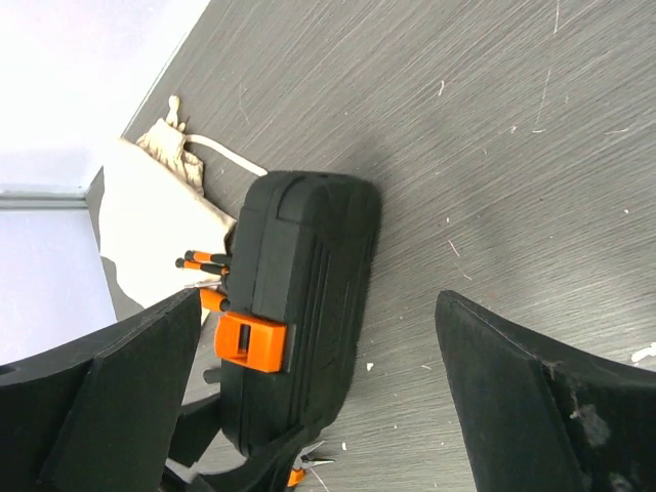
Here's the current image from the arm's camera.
<question>Tell me how far into the scene the surface at (x=443, y=121) sits, measured from the camera. Answer in metres. No need to be exact.</question>
<answer>0.34</answer>
<question>Tell me how far into the scene the surface at (x=58, y=466) sits, measured from the camera. Answer in metres. No need to be exact.</question>
<answer>0.07</answer>
<question>Tell me how far into the scene the surface at (x=86, y=297) sits, measured from the camera. Answer in metres. No need to be exact.</question>
<answer>0.84</answer>
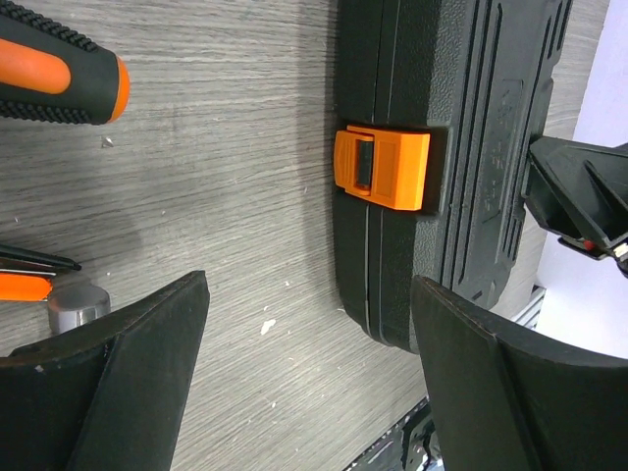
<question>Tell me how far into the scene the surface at (x=59, y=230) sits, measured from the camera. Answer in metres. No need to be exact.</question>
<answer>0.14</answer>
<question>Tell me how far into the scene the surface at (x=424, y=281) sits, measured from the camera. Answer in metres. No need to be exact.</question>
<answer>0.14</answer>
<question>Tell me how far into the scene the surface at (x=288, y=429) sits, measured from the camera. Answer in metres. No need to be exact.</question>
<answer>0.27</answer>
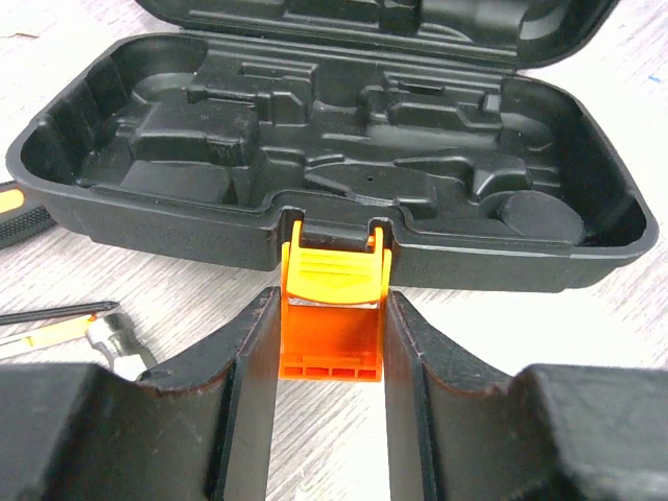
<question>Tell me how far into the scene the surface at (x=596, y=20) sits, measured from the camera. Answer in metres. No need to be exact.</question>
<answer>0.21</answer>
<question>Tell me how far into the scene the surface at (x=566, y=127) sits, measured from the camera. Answer in metres. No need to be exact.</question>
<answer>0.22</answer>
<question>Tell me how far into the scene the surface at (x=511, y=140) sits, measured from the camera. Answer in metres. No need to be exact.</question>
<answer>0.23</answer>
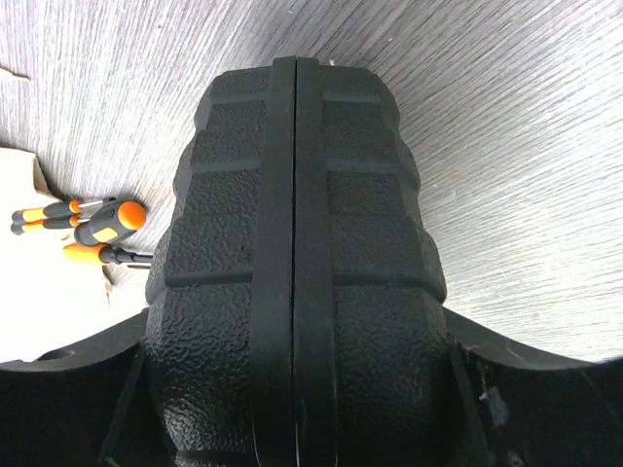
<question>Tell me how far into the scene the surface at (x=546, y=154) sits, measured from the camera. Answer in metres. No need to be exact.</question>
<answer>0.15</answer>
<question>Tell me how far into the scene the surface at (x=102, y=274) sits, measured from the camera. Answer in metres. No need to be exact.</question>
<answer>0.45</answer>
<question>Tell me how far into the scene the surface at (x=381, y=81) sits, measured from the camera. Answer in metres. No need to be exact.</question>
<answer>0.12</answer>
